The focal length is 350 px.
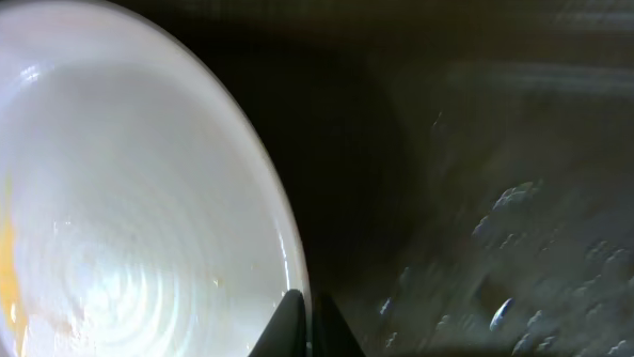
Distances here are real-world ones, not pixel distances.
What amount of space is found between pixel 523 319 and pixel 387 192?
52 mm

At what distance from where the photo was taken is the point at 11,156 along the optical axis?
13.1 centimetres

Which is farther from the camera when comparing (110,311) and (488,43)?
(110,311)

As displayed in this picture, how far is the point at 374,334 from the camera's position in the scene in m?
0.111

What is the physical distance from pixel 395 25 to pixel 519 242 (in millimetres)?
70

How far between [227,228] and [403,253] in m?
0.055

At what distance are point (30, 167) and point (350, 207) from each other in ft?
0.406

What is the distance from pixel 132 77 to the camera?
4.48 inches

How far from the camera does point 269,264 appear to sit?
4.19 inches

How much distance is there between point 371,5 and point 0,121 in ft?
0.475

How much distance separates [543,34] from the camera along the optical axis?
3.55 inches

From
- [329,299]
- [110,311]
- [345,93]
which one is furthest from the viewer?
[110,311]

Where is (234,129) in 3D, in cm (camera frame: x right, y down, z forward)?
(-2.5, -1.5, 10.6)

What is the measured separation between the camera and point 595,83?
0.289ft

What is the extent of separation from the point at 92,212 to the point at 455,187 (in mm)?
124

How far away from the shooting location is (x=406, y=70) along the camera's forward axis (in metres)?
0.100

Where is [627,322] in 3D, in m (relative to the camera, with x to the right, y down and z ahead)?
(0.081, 0.038, 0.092)

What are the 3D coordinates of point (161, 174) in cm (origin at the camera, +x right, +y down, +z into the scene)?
(-5.2, -0.1, 11.4)

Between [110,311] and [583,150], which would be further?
[110,311]

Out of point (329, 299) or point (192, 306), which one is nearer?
point (329, 299)

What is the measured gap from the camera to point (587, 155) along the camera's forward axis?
0.297ft

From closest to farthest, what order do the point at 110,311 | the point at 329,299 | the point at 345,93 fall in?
the point at 329,299, the point at 345,93, the point at 110,311

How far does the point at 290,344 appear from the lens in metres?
0.064
